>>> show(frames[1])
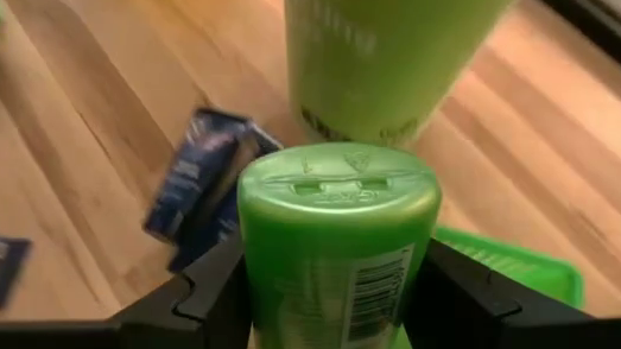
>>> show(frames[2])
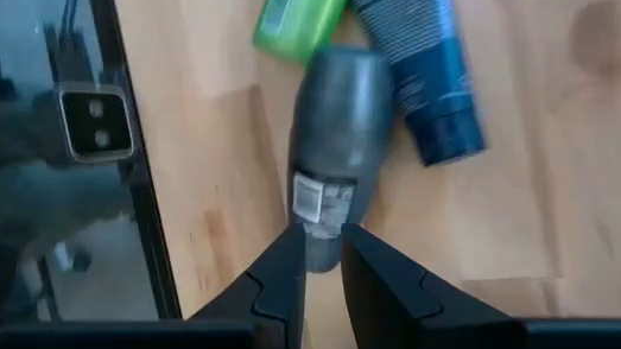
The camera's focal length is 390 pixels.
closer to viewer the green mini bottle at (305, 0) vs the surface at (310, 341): the green mini bottle at (305, 0)
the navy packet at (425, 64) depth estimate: 16.6 centimetres
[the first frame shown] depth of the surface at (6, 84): 29.0 centimetres
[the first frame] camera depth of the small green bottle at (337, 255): 6.5 centimetres
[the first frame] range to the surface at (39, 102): 28.6 centimetres
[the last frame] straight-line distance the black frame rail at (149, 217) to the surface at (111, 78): 9.6 centimetres
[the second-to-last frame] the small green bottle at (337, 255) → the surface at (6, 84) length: 34.5 centimetres
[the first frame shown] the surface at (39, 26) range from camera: 30.7 centimetres
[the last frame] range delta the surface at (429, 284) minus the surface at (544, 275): -11.2 centimetres
